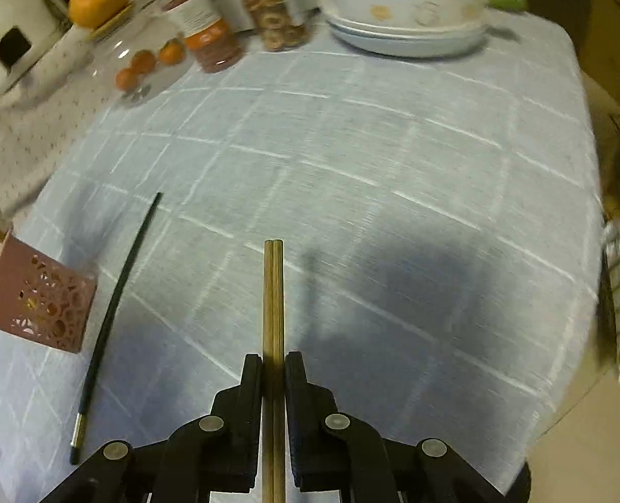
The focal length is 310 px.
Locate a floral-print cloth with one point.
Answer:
[25,129]

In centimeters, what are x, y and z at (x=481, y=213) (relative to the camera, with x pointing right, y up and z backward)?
(10.5, 2.5, -16.9)

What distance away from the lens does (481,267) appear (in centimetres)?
15.7

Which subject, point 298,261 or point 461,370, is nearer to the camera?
point 461,370

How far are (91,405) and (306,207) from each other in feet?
0.730

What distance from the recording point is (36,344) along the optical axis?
22.0cm

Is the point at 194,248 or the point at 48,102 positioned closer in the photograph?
the point at 194,248

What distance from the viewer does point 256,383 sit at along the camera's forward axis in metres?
0.096

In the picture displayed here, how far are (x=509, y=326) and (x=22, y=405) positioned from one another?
432 mm

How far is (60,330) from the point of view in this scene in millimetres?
185

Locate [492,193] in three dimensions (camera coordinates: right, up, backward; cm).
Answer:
(11.6, 3.9, -17.2)

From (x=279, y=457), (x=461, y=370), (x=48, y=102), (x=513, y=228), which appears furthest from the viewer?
(x=48, y=102)

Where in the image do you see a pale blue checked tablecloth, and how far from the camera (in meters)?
[375, 169], 0.199 meters

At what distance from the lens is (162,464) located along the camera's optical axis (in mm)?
53

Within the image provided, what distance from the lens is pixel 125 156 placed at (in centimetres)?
28.9

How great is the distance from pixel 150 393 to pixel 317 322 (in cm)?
12.2

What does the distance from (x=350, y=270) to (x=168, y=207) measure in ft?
0.511

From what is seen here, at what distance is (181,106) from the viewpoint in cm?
29.7

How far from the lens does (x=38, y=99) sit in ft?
1.320
